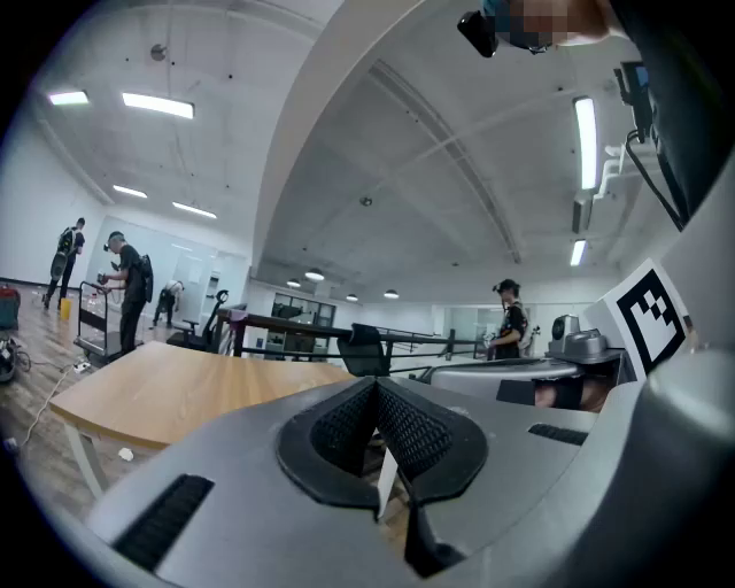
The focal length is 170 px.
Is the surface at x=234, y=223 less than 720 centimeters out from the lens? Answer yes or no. yes
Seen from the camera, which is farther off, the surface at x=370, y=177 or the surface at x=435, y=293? surface at x=435, y=293
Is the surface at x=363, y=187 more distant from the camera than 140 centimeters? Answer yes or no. yes
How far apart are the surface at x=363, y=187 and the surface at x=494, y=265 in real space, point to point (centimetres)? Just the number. 439
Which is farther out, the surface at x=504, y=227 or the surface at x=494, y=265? surface at x=494, y=265
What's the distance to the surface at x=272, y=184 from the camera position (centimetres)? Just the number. 137
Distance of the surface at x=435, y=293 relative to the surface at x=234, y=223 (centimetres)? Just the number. 669
